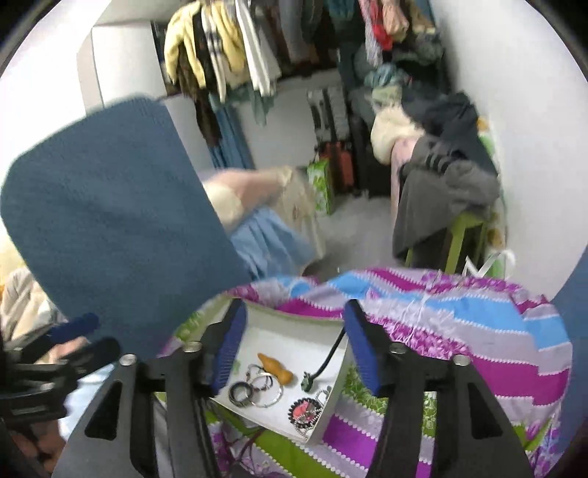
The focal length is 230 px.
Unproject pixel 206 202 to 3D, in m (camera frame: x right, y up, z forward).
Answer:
(-0.167, 0.083, 0.411)

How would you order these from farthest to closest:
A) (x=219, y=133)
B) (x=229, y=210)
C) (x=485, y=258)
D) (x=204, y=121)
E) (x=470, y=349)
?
(x=219, y=133) > (x=204, y=121) > (x=485, y=258) > (x=229, y=210) > (x=470, y=349)

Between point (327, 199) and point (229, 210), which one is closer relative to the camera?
point (229, 210)

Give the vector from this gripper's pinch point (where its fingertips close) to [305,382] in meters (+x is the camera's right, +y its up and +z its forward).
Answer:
(0.021, -0.188, 0.191)

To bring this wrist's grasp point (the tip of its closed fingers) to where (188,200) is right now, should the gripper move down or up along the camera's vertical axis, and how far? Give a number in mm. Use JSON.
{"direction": "up", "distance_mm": 116}

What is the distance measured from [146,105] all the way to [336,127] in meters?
1.38

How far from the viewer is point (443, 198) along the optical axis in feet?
1.83

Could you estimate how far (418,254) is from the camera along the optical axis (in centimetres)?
86.3

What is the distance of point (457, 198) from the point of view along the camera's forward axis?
51.7cm

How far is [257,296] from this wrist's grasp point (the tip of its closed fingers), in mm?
324

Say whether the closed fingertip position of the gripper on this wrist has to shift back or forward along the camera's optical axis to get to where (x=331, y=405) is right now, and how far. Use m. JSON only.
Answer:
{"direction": "forward", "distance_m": 0.109}

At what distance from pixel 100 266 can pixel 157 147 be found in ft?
0.71

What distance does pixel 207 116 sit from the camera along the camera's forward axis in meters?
1.44

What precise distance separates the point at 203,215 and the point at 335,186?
1.46 metres

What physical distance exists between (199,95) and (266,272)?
1288mm

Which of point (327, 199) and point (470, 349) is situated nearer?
point (470, 349)

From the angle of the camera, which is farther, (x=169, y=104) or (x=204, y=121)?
(x=169, y=104)

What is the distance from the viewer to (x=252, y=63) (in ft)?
2.94

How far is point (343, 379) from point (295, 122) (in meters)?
2.23

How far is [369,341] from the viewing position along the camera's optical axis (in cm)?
8.1

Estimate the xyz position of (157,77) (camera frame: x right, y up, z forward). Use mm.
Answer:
(-1338, 1656, 1459)

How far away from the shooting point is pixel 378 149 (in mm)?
1110

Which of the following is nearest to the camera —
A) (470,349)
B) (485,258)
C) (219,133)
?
(470,349)

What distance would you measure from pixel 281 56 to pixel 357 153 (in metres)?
0.90

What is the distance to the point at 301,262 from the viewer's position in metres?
0.74

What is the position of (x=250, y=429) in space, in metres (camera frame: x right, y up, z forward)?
(-0.070, -0.301, 0.272)

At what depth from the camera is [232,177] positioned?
22.01 inches
